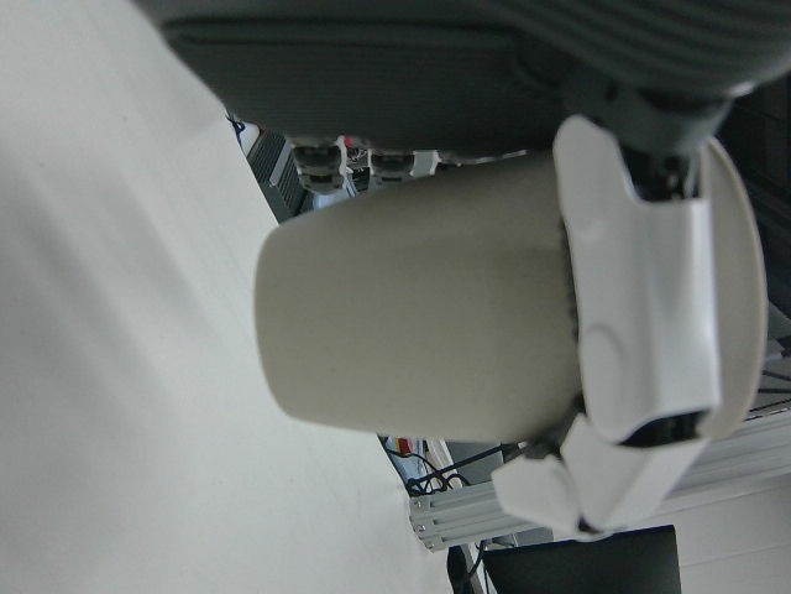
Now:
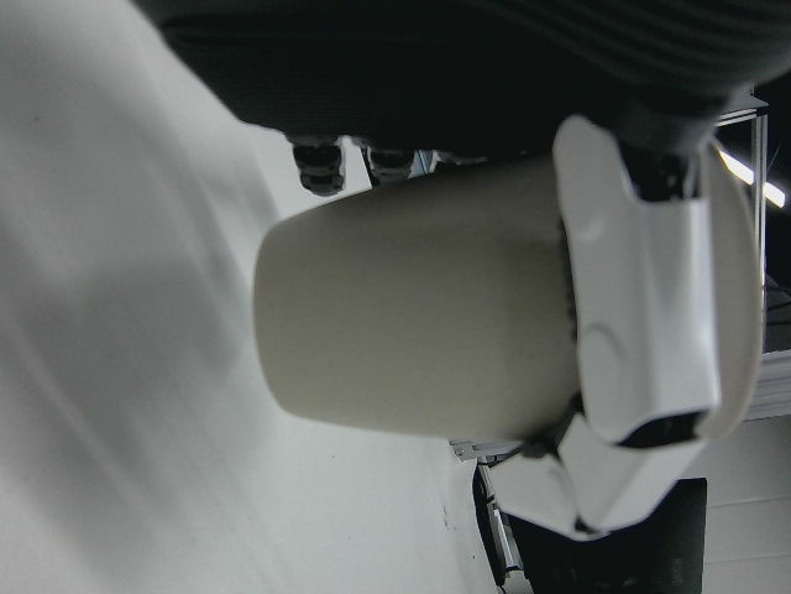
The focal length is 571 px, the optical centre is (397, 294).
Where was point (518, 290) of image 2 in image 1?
moved
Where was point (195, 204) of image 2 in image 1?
[93, 418]
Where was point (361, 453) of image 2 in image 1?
[297, 577]
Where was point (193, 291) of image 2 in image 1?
[93, 512]
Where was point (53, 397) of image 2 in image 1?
out of view
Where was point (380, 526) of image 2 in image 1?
out of view
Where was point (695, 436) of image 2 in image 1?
on the gripper
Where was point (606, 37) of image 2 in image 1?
on the gripper
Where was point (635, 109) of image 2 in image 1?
on the gripper
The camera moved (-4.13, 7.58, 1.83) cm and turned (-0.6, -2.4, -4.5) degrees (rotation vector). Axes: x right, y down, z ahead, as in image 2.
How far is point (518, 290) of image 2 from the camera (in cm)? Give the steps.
In image 1: it moved, so can't triangulate
Depth ≈ 10.2 cm
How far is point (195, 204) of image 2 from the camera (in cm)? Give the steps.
In image 1: (93, 418)
Lens distortion: small
Without the rotation = (93, 418) rotated by (0.6, 2.4, 4.5) degrees = (115, 386)
Parallax in y = 386 - 204 = 182 px
Pixels from centre = 386 - 294 = 92 px
Depth = (focal length · move down - pixels from centre · move ahead) / parallax = (571 · 7.58 - 92 · 1.83) / 182 = (4328.18 - 168.36) / 182 = 4159.82 / 182 = 22.9 cm
